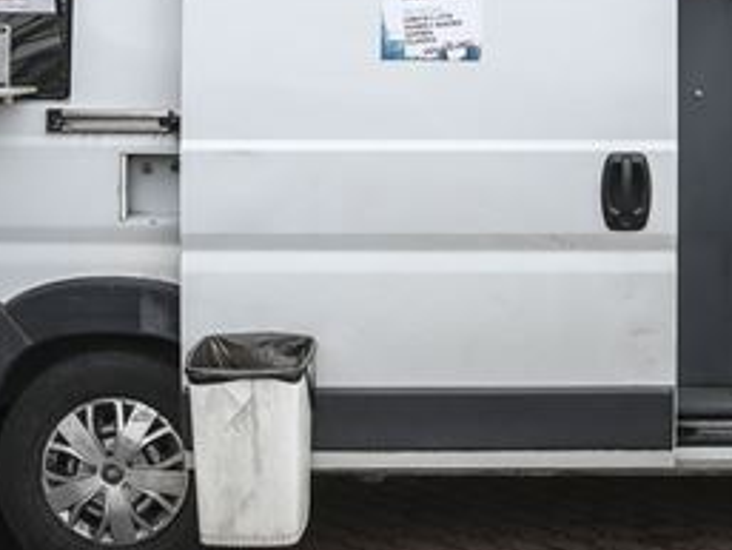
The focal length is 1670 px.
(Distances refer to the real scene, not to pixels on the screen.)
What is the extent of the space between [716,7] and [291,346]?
6.84 ft

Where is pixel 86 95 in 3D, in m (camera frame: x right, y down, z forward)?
(-0.89, -0.58, 5.50)

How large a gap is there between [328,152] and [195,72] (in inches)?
19.2

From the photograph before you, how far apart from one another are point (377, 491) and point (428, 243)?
66.3 inches

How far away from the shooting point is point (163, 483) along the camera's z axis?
5.61 meters

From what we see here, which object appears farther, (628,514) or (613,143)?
(628,514)

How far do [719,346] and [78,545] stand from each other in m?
2.40

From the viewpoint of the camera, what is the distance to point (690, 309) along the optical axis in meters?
6.24

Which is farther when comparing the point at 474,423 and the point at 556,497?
the point at 556,497

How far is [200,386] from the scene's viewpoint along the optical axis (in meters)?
5.22

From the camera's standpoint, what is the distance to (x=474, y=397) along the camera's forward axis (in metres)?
5.44

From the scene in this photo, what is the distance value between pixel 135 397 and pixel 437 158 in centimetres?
125

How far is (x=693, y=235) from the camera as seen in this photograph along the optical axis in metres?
6.29

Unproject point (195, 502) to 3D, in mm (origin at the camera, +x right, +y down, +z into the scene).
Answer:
(-540, 730, 5612)

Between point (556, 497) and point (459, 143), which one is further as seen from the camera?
point (556, 497)

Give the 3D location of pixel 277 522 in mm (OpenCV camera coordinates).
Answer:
(-258, 749, 5257)

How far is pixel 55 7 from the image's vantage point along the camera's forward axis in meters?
5.49

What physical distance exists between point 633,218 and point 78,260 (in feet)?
5.85

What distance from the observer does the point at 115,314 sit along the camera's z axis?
18.0 feet

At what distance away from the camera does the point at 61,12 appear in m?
5.46

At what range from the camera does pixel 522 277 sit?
535 cm
